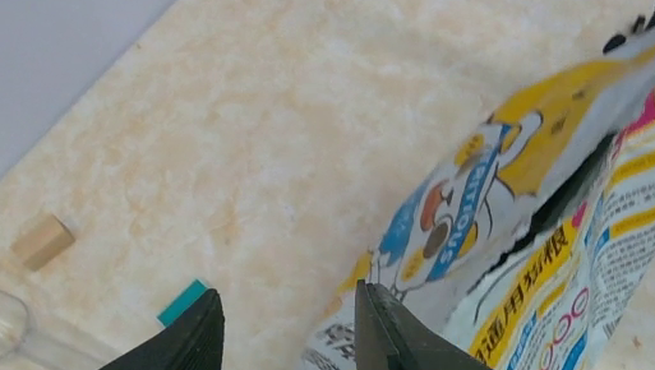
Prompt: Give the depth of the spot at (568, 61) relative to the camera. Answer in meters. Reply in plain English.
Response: Roughly 0.604 m.

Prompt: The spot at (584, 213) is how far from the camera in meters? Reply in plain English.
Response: I'd say 0.272 m.

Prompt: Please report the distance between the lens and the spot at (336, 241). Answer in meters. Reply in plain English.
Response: 0.516 m or so.

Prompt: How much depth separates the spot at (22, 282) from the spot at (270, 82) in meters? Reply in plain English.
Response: That's about 0.105 m.

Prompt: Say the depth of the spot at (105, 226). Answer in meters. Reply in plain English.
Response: Roughly 0.542 m from the viewpoint.

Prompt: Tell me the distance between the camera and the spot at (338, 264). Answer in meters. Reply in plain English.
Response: The camera is 0.504 m from the spot at (338, 264).

